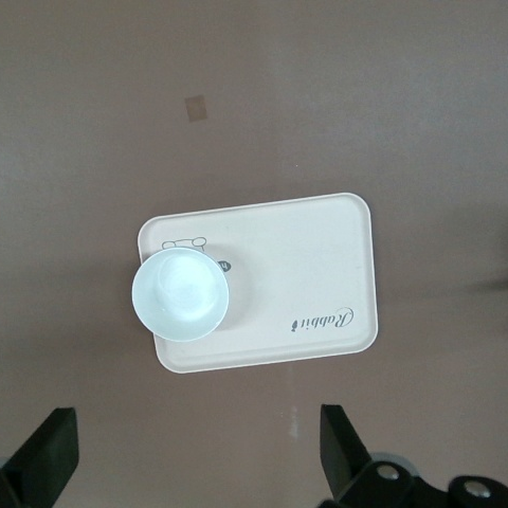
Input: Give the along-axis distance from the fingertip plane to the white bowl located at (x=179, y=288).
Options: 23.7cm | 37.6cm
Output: 37.6cm
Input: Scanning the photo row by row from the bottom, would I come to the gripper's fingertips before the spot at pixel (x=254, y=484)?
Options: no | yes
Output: no
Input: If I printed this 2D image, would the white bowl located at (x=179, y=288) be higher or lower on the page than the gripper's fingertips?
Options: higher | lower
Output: higher
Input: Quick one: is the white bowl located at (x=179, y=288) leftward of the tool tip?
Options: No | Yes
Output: Yes
